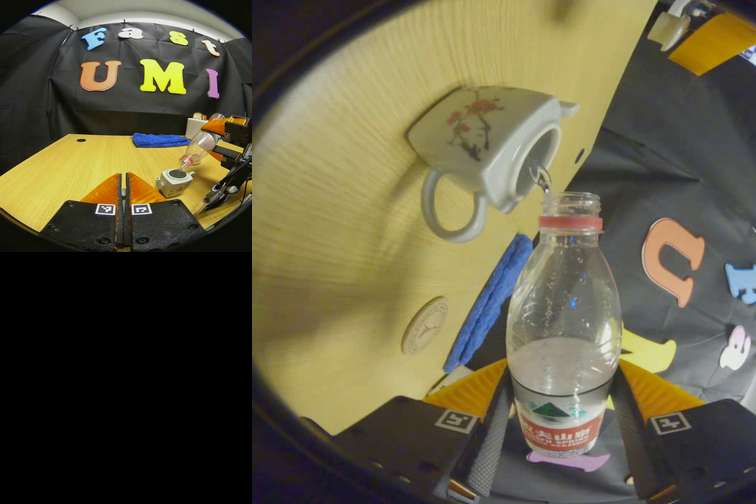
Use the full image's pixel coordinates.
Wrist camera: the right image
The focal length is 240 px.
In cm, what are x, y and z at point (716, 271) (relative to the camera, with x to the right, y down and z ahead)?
(96.1, 9.9, 73.8)

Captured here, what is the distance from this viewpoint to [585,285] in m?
0.10

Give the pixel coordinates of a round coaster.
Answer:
(425, 325)

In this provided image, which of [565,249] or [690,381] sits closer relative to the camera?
[565,249]

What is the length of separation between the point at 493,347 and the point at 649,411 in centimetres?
66.5

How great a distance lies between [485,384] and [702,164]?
130.3 cm

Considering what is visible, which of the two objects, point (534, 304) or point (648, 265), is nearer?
point (534, 304)

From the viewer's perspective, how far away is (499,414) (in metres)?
0.09

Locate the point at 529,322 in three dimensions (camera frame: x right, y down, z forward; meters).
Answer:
(0.012, 0.040, 0.110)

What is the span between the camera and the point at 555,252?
113 mm

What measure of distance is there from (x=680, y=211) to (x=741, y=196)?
48.3 cm

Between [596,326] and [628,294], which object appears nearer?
[596,326]

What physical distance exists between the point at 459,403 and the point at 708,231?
124.1 cm

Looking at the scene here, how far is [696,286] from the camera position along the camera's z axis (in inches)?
28.12

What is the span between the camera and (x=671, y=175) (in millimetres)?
868

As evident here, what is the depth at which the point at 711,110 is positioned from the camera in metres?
0.45

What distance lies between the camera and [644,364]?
1.963 feet

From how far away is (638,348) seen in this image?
62.2 centimetres
